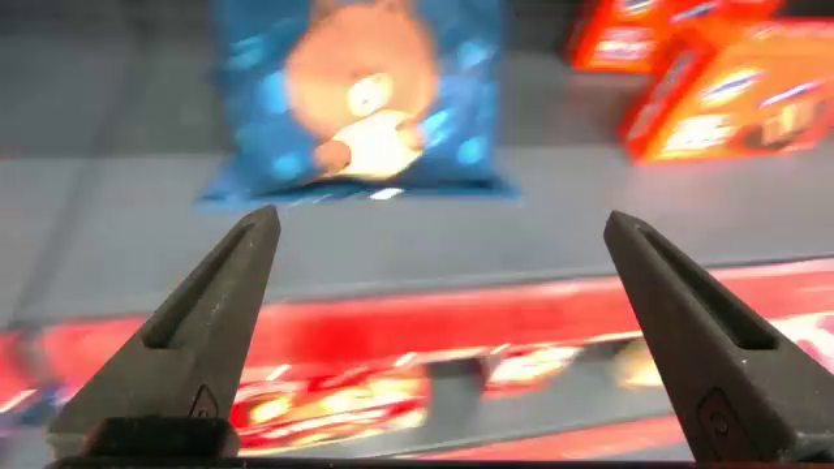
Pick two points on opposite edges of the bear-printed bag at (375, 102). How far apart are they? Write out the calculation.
Real size ~ 17.0 cm
Edges: (223, 102), (498, 102)
Size in the image = 498 - 223 = 275 px
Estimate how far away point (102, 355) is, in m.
0.218
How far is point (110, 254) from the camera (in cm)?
24.0
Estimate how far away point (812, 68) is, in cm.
30.6
